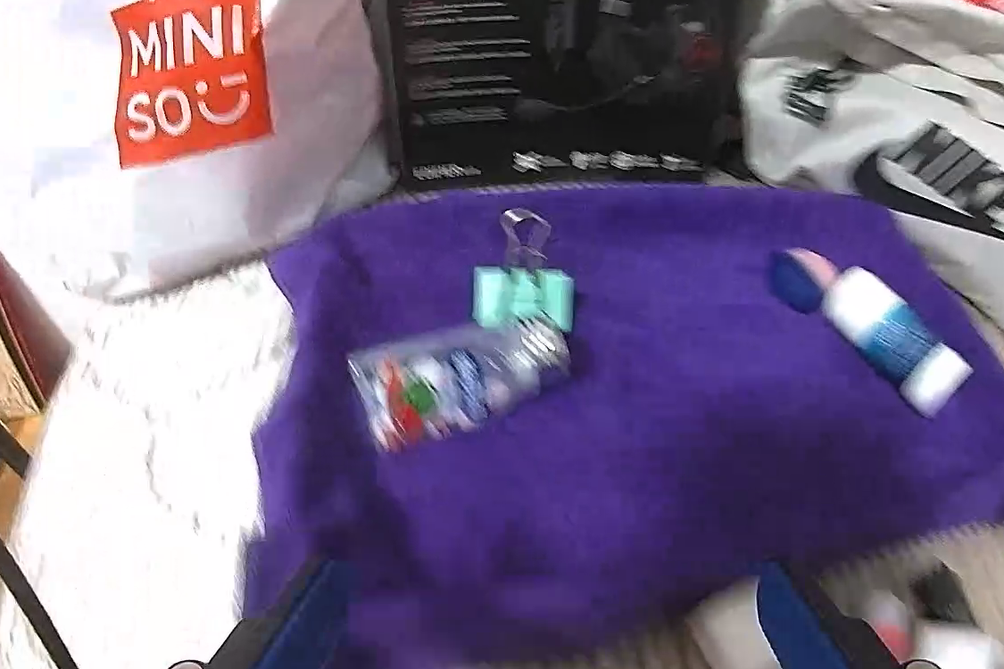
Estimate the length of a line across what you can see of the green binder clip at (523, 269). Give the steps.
Physical span ≈ 3.8 cm
Edges: (480, 267), (562, 271)
Span in pixels = √((562 − 480)² + (271 − 267)²) = 82 px
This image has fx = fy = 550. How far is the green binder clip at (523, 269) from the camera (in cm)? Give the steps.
Distance = focal length × physical span / span in pixels = 550 × 3.8 / 82 = 25.5 cm
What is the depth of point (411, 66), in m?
0.263
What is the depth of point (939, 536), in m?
0.198
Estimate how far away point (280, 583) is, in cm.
13.4
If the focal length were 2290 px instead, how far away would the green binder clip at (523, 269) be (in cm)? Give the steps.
Distance = focal length × physical span / span in pixels = 2290 × 3.8 / 82 = 106.1 cm
